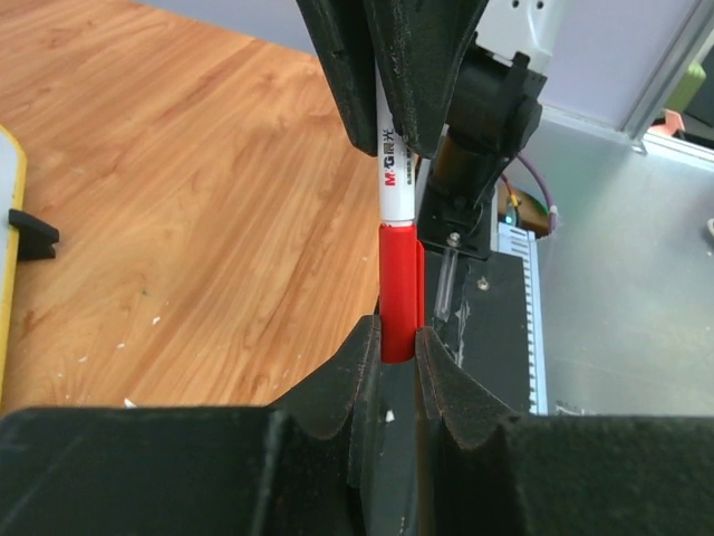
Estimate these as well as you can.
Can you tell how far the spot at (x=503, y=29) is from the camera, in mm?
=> 362 mm
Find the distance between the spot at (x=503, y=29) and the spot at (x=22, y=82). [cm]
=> 45.9 cm
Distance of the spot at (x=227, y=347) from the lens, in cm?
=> 32.3 cm
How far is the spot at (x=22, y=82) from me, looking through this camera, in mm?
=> 499 mm
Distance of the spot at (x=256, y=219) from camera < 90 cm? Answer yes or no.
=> yes
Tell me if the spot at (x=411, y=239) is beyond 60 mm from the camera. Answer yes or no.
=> yes
